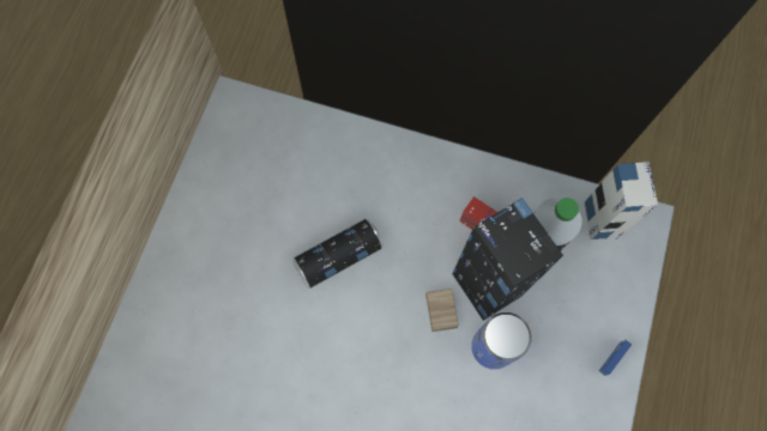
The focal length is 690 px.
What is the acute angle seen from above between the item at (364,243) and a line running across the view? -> ~30°
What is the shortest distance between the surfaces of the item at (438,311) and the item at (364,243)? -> ~95 mm
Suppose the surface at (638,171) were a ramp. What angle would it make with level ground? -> ~0°
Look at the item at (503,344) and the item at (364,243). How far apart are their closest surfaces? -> ~190 mm
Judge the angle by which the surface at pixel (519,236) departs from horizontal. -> ~0°
